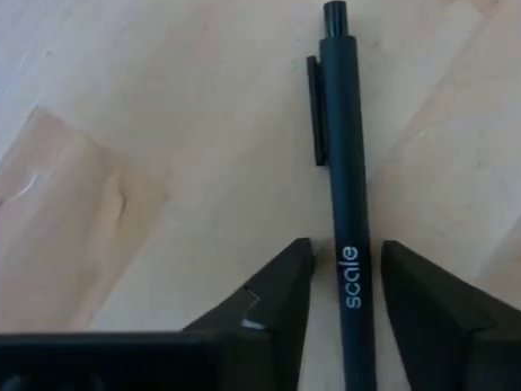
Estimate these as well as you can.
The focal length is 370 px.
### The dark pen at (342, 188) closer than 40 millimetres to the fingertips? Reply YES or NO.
YES

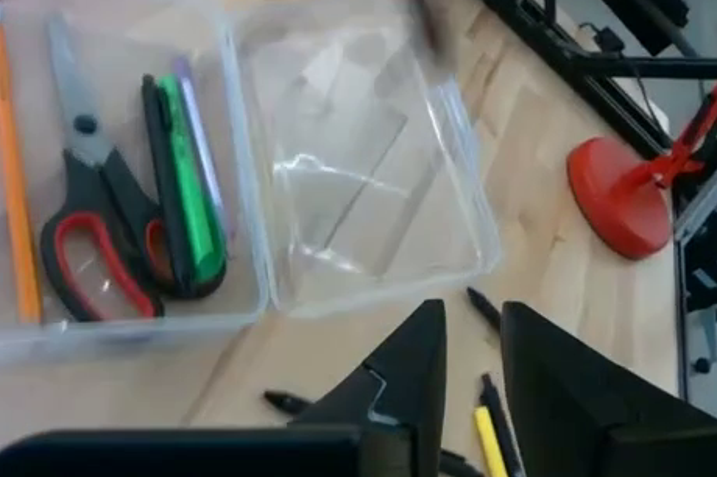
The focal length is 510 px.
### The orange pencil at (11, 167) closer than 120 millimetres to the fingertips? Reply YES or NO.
NO

